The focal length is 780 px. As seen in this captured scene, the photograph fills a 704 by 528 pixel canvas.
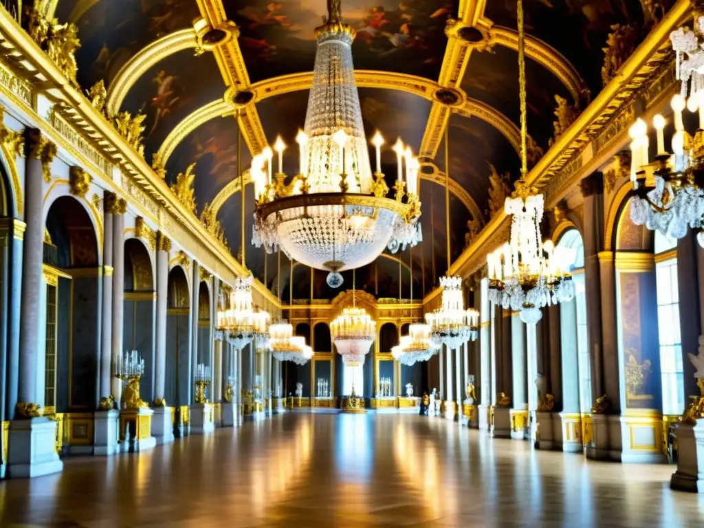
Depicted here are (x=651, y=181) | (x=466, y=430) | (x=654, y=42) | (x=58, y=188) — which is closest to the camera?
(x=651, y=181)

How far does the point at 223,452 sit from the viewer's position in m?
14.5

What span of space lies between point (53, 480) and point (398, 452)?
6.36 metres

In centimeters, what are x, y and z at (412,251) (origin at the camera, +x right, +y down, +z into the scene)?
(274, -55, 3541)

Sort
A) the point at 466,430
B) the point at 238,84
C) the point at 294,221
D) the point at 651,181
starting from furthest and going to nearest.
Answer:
the point at 466,430, the point at 238,84, the point at 294,221, the point at 651,181

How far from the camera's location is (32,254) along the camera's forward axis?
11.1 m

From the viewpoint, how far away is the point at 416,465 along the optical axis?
11883mm

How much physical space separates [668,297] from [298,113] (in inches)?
373

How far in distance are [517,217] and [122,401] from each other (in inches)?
341

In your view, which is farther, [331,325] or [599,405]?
[331,325]

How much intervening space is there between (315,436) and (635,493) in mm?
11433

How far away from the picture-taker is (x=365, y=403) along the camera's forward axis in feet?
132

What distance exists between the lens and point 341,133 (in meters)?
8.43

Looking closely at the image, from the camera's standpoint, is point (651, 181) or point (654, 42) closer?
point (651, 181)

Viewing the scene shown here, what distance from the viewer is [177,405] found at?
20484 mm

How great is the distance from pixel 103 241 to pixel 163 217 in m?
4.04

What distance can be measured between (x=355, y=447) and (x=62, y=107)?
8.43 m

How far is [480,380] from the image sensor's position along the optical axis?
25.2m

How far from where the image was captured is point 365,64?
55.2ft

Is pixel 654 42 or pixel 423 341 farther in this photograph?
pixel 423 341

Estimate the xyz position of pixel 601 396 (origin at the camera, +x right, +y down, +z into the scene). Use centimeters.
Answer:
(435, 230, 1352)

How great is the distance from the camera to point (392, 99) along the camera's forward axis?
1844 centimetres

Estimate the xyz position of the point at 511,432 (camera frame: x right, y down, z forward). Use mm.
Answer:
(4108, 4339, 20062)
